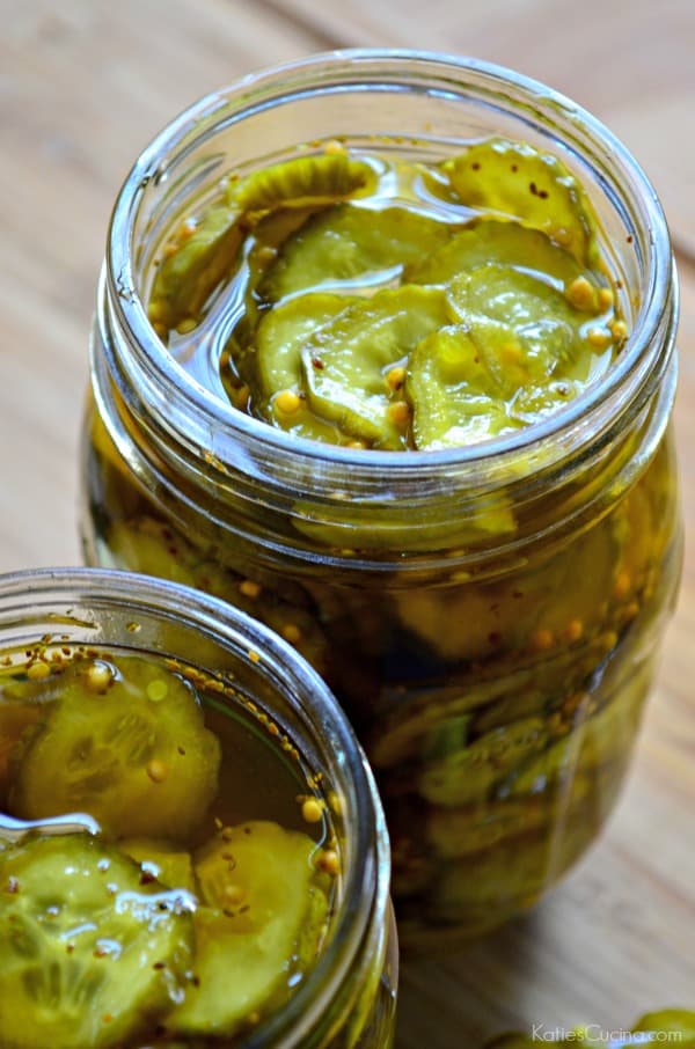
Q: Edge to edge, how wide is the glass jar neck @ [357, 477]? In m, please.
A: 0.081 m
